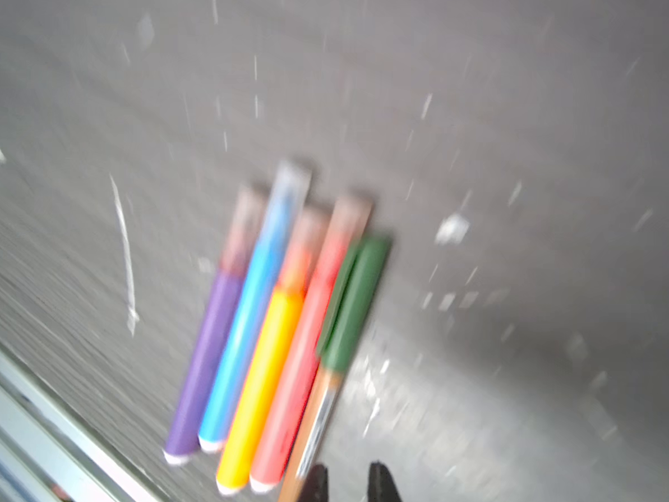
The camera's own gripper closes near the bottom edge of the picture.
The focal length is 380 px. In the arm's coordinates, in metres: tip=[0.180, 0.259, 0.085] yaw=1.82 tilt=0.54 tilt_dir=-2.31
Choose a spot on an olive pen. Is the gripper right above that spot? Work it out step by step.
Olive pen: at (365, 259)
Going straight down, the gripper lands at: (414, 387)
Offset right in the image ≈ -0.019 m
Offset up in the image ≈ 0.052 m
Image right, in the arm's axes = (cos(yaw), sin(yaw)) = (cos(1.82), sin(1.82)) = (-0.247, 0.969)
Image up, in the arm's axes = (-sin(yaw), cos(yaw)) = (-0.969, -0.247)
Move = offset right · image right + offset up · image up = -0.019 · (-0.247, 0.969) + 0.052 · (-0.969, -0.247) = (-0.046, -0.031) m
Goal = tip + move = (0.180, 0.259) + (-0.046, -0.031) = (0.134, 0.228) m
Distance to move = √((-0.046)² + (-0.031)²) = 0.055 m
Lined up (within 0.02 m)? 0.055 ≥ 0.02, so no
